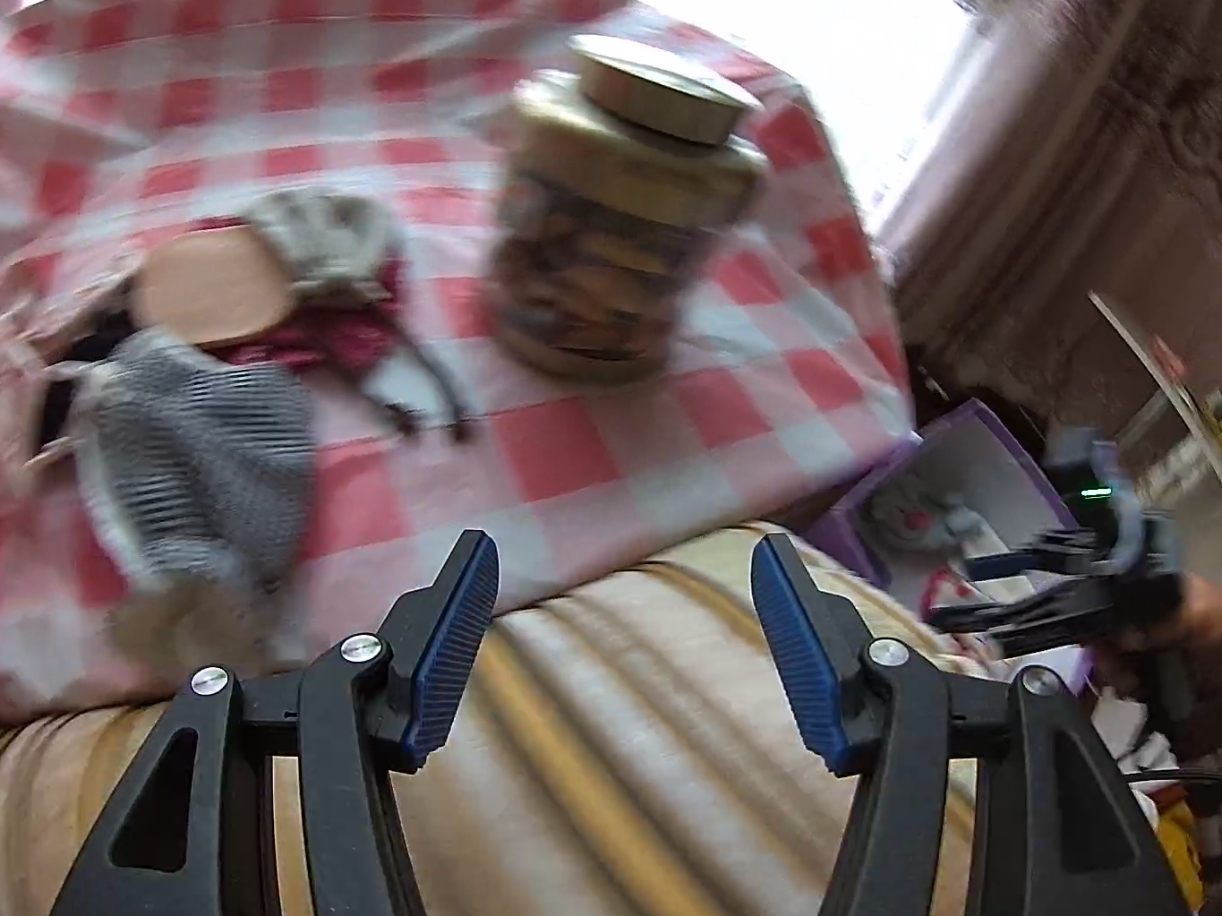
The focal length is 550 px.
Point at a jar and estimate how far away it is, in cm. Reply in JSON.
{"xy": [628, 172], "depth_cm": 22.8}
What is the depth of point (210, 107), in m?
0.36
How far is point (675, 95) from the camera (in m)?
0.22
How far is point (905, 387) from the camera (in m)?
0.46
